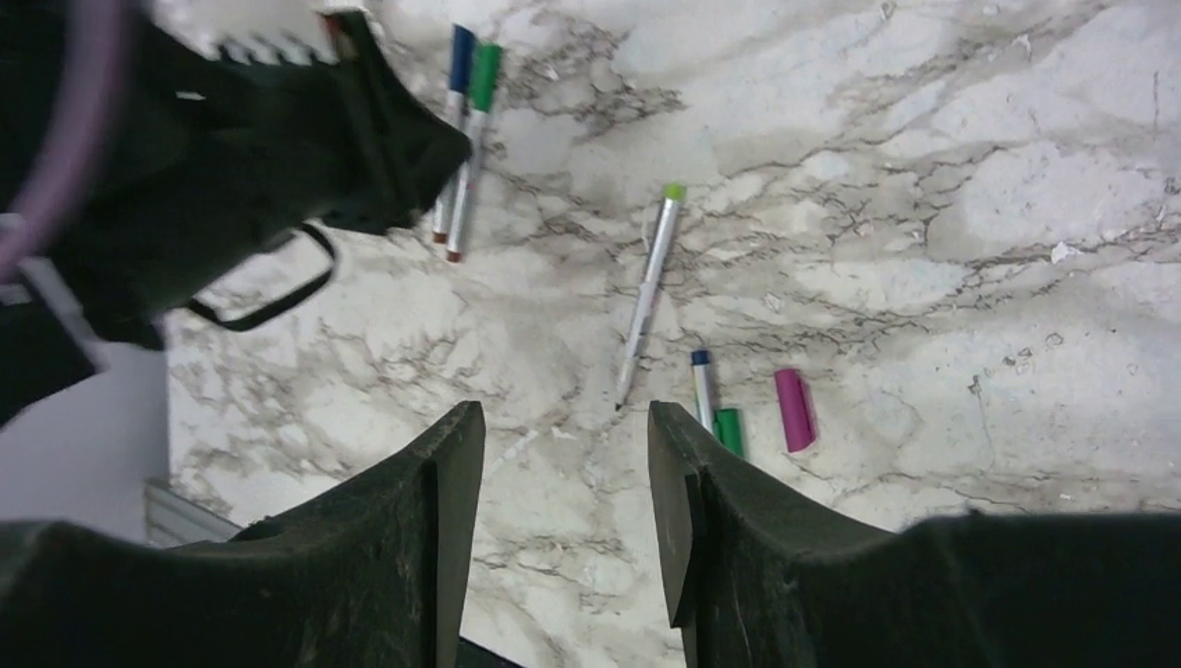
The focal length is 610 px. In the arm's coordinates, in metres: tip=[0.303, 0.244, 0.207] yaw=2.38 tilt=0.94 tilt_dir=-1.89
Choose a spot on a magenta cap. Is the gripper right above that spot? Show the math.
Magenta cap: at (788, 383)
Going straight down, the gripper lands at: (767, 350)
Offset right in the picture ≈ 0.013 m
Offset up in the picture ≈ -0.015 m
Picture right, in the arm's axes = (cos(yaw), sin(yaw)) = (cos(2.38), sin(2.38)) = (-0.724, 0.690)
Picture up, in the arm's axes = (-sin(yaw), cos(yaw)) = (-0.690, -0.724)
Move = offset right × picture right + offset up × picture up = 0.013 × (-0.724, 0.690) + (-0.015) × (-0.690, -0.724) = (0.001, 0.020) m
Goal = tip + move = (0.303, 0.244) + (0.001, 0.020) = (0.304, 0.264) m
Distance to move = √(0.001² + 0.020²) = 0.02002 m
Lined up (within 0.02 m)? 0.02002 ≥ 0.02, so no
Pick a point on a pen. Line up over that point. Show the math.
Pen: at (674, 191)
Going straight down, the gripper lands at: (767, 350)
Offset right in the picture ≈ -0.048 m
Offset up in the picture ≈ 0.087 m
Picture right, in the arm's axes = (cos(yaw), sin(yaw)) = (cos(2.38), sin(2.38)) = (-0.724, 0.690)
Picture up, in the arm's axes = (-sin(yaw), cos(yaw)) = (-0.690, -0.724)
Move = offset right × picture right + offset up × picture up = -0.048 × (-0.724, 0.690) + 0.087 × (-0.690, -0.724) = (-0.025, -0.096) m
Goal = tip + move = (0.303, 0.244) + (-0.025, -0.096) = (0.278, 0.148) m
Distance to move = √((-0.025)² + (-0.096)²) = 0.099 m
Lined up before the move (within 0.02 m)? 0.099 ≥ 0.02, so no
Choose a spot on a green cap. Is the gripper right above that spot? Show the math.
Green cap: at (485, 52)
Going straight down, the gripper lands at: (767, 350)
Offset right in the picture ≈ -0.173 m
Offset up in the picture ≈ 0.184 m
Picture right, in the arm's axes = (cos(yaw), sin(yaw)) = (cos(2.38), sin(2.38)) = (-0.724, 0.690)
Picture up, in the arm's axes = (-sin(yaw), cos(yaw)) = (-0.690, -0.724)
Move = offset right × picture right + offset up × picture up = -0.173 × (-0.724, 0.690) + 0.184 × (-0.690, -0.724) = (-0.002, -0.253) m
Goal = tip + move = (0.303, 0.244) + (-0.002, -0.253) = (0.301, -0.009) m
Distance to move = √((-0.002)² + (-0.253)²) = 0.253 m
Lined up (within 0.02 m)? 0.253 ≥ 0.02, so no
